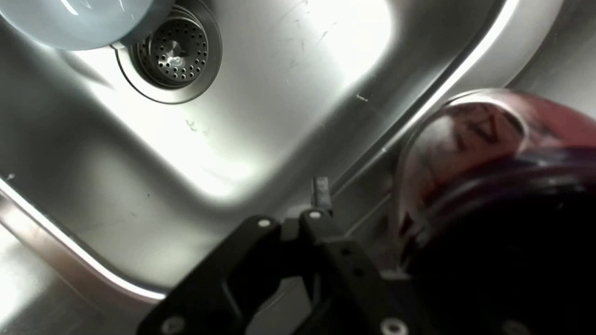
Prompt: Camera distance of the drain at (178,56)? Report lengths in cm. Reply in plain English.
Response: Maybe 36.4 cm.

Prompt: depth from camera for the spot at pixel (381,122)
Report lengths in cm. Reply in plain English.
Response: Close to 34.0 cm.

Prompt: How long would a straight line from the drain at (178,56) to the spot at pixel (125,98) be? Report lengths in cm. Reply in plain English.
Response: 7.9 cm

